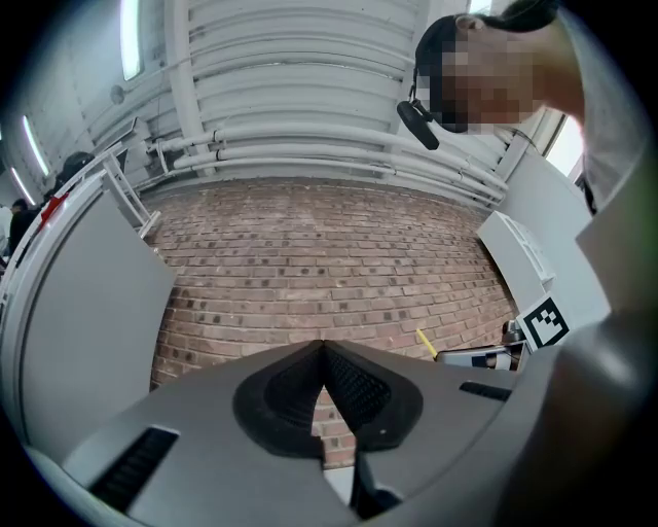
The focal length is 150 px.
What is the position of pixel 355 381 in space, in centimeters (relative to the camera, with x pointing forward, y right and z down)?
(7.7, 1.6, 6.9)

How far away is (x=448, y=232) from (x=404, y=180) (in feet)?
2.282

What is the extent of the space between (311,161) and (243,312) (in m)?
1.190

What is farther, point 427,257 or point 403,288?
point 427,257

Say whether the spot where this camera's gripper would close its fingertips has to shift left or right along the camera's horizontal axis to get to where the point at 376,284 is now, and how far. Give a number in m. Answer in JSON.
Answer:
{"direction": "right", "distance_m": 0.234}

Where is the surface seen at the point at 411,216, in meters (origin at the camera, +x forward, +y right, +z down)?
(1.127, 0.671, -0.374)

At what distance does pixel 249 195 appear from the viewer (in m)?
1.073

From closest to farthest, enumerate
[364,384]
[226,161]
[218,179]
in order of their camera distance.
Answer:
[364,384], [226,161], [218,179]

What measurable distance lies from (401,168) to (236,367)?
1.686 m

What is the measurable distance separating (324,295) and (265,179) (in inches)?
46.16

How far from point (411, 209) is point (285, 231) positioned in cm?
105.1

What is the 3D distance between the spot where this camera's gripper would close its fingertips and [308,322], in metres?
0.541

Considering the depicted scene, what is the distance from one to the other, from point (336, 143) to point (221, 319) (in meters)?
1.751

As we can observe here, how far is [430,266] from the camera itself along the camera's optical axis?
0.857m

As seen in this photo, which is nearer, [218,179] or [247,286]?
[247,286]

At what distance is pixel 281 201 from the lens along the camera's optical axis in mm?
1051

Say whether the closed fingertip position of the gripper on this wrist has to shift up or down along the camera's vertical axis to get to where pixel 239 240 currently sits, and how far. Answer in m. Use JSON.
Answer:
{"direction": "up", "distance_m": 0.185}

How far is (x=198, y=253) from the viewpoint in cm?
73.2

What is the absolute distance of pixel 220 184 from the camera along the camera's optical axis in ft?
3.776

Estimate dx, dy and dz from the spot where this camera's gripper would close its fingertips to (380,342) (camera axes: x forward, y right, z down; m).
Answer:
(0.480, 0.213, 0.278)

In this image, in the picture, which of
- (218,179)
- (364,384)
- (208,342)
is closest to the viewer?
(364,384)

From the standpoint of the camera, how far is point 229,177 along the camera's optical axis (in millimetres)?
1218

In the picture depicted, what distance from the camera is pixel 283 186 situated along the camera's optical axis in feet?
3.845

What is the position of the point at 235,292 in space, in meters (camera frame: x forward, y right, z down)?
(0.642, -0.421, 0.135)

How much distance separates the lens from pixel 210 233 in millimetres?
822

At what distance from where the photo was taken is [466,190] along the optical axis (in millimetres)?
1405

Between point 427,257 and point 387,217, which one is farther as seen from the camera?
point 387,217
